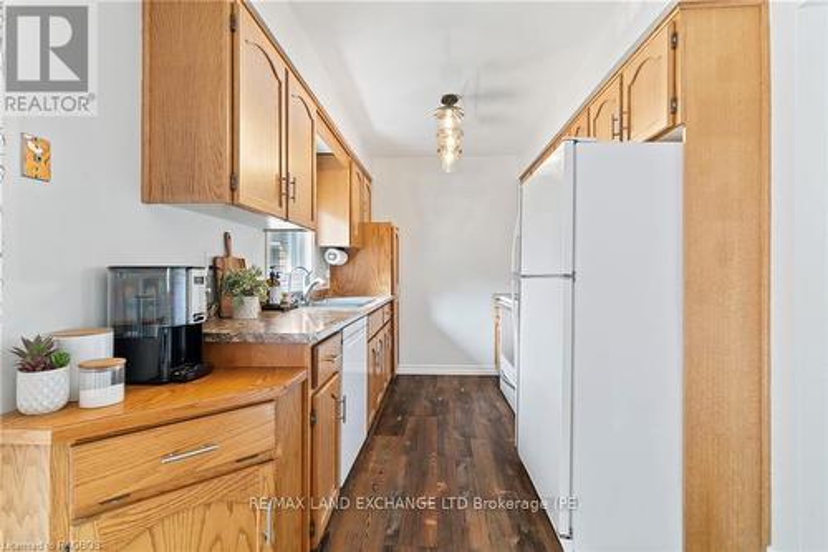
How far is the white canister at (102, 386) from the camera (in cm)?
97.9
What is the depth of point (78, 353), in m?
1.045
